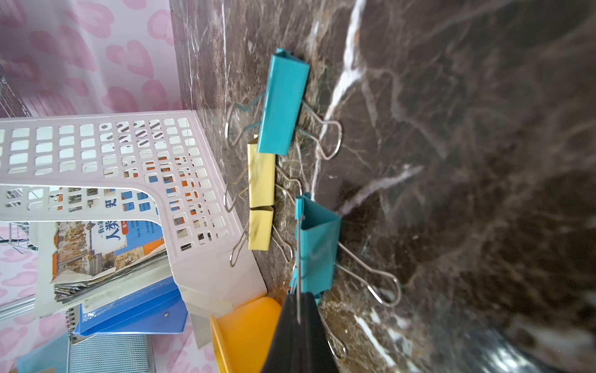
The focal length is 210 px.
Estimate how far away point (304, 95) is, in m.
0.119
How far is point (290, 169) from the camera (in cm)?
14.9
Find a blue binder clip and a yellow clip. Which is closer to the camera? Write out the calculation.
Blue binder clip: at (288, 70), depth ≈ 10.5 cm
Yellow clip: at (261, 162), depth ≈ 15.6 cm
Depths: 10.5 < 15.6
Answer: blue binder clip
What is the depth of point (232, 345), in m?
0.168
